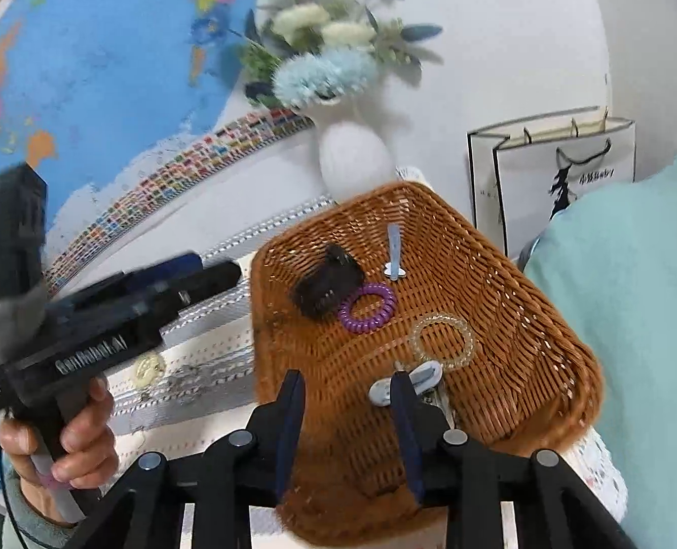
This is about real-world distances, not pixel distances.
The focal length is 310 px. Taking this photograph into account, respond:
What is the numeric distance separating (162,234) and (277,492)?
1.757ft

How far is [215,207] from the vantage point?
0.476m

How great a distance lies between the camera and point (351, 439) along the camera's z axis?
19.5 centimetres

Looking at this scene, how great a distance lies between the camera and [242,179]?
0.456 metres

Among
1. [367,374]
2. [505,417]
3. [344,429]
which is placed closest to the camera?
[505,417]

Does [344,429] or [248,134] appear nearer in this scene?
[344,429]

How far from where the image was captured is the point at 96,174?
389 mm

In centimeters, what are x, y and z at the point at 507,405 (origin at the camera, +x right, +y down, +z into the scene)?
(11.2, 8.5, 17.1)

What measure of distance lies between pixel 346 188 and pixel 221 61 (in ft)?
0.858

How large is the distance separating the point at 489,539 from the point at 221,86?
0.493m

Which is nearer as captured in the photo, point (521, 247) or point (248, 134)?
point (248, 134)

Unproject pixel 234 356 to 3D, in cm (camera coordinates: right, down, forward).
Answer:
(-11.6, 8.9, 32.2)

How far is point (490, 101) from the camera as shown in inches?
15.94

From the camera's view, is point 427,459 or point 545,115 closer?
point 427,459

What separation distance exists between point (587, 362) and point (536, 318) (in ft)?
0.144

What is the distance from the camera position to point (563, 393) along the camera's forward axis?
0.131 m

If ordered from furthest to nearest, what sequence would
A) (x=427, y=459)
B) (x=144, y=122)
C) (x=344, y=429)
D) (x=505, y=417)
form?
(x=144, y=122) > (x=344, y=429) > (x=505, y=417) > (x=427, y=459)

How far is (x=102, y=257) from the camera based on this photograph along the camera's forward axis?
0.487m

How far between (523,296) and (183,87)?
0.475 metres

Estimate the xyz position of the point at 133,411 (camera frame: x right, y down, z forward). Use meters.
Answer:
(-0.279, 0.176, 0.323)

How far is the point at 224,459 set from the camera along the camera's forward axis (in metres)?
0.063

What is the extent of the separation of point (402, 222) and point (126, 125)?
0.434 metres

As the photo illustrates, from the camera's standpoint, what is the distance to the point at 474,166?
45.4 centimetres
